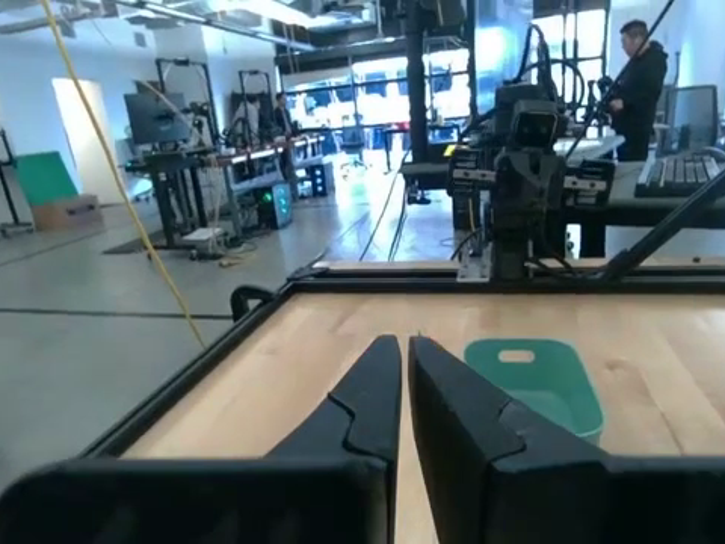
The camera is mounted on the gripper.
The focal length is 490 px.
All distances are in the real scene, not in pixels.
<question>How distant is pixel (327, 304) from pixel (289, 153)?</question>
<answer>My estimate is 4.62 m.</answer>
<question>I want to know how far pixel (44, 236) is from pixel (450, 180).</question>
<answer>Just about 6.39 m.</answer>
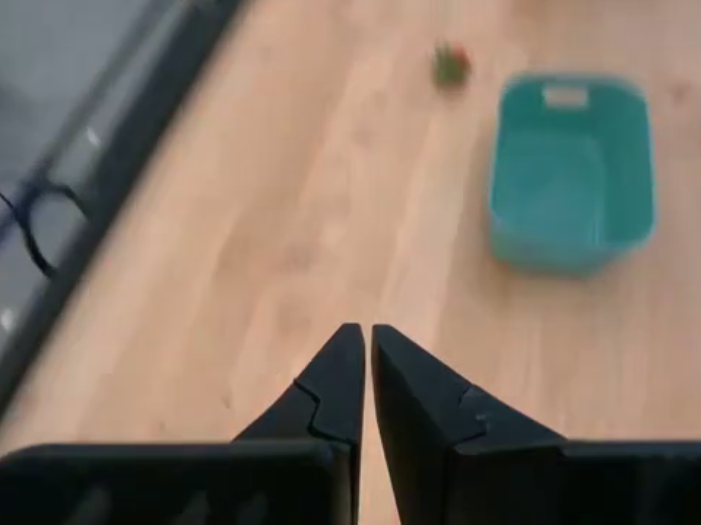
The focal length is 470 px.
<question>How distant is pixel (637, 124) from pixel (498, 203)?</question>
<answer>My estimate is 0.11 m.</answer>
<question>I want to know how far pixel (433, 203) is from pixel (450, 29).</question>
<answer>Just about 0.22 m.</answer>
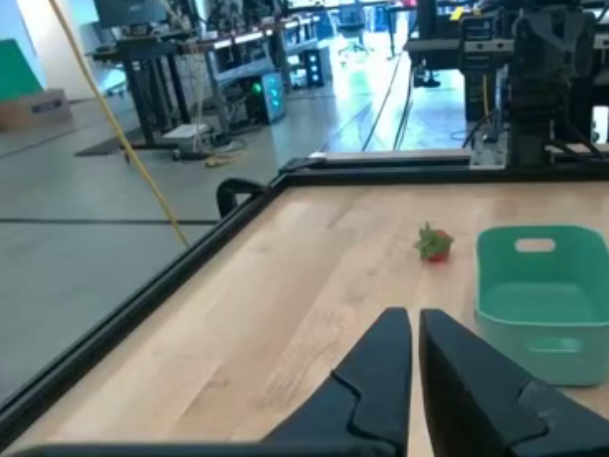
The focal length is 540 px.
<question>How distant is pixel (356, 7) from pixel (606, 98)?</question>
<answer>My estimate is 4.19 m.</answer>
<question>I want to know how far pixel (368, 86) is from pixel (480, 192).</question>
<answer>Just about 4.84 m.</answer>
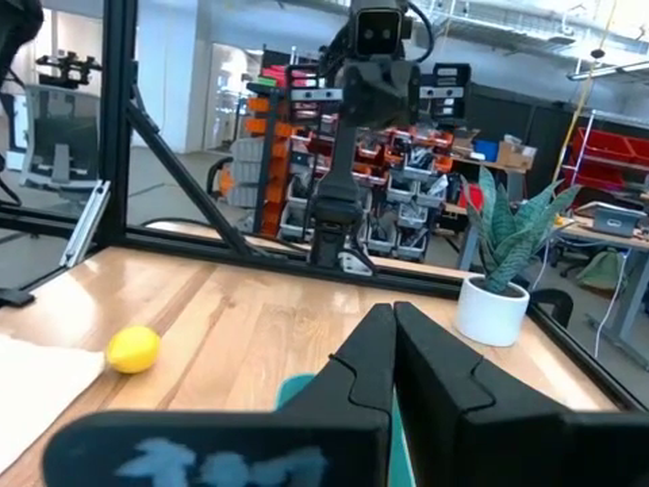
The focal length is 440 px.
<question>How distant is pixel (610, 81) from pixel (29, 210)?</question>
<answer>My estimate is 4.84 m.</answer>
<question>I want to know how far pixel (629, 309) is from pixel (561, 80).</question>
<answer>Just about 2.57 m.</answer>
